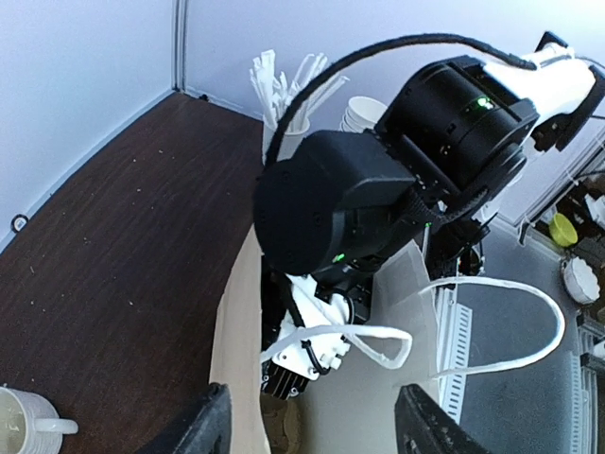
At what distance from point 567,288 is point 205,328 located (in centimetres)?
86.1

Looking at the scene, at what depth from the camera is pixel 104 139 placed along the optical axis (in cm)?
58.6

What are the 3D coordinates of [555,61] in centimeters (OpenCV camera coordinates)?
(22.7, -16.1, 20.3)

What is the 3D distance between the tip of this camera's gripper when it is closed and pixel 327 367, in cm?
12.9

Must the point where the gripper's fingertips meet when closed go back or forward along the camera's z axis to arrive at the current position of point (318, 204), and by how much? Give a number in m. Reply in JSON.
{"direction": "forward", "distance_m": 0.044}

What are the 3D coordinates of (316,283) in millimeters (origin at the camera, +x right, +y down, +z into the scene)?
(4, 36, 240)

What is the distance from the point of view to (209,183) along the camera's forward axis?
0.578 metres

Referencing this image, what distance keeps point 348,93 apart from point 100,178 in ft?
1.834

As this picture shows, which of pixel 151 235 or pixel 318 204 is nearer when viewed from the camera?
pixel 318 204

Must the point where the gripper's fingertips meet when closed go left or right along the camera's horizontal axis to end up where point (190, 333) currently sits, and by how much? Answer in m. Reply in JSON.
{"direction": "left", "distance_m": 0.171}

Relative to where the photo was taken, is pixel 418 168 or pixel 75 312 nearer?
pixel 418 168

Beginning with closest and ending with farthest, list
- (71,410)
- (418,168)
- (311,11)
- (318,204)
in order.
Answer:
(318,204) < (418,168) < (71,410) < (311,11)

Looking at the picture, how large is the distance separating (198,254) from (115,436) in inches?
11.95

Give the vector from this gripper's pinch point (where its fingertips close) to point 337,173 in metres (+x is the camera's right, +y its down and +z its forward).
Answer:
(0.010, -0.079, 0.036)

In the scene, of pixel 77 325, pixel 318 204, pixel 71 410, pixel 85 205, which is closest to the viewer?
pixel 318 204

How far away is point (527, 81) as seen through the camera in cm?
17.5

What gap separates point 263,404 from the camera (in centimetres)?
37.0

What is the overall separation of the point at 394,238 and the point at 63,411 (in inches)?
18.19

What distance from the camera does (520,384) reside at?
47.3cm

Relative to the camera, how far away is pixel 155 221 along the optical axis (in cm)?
50.1

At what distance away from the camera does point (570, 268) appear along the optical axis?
65.0cm

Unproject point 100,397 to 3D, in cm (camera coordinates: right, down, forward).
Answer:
(-28.1, 21.6, 32.3)

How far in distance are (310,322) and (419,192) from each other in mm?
117

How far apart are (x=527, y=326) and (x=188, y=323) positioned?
658 millimetres

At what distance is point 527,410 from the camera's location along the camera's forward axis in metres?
0.442

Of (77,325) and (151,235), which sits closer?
(77,325)

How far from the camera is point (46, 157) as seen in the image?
0.455 meters
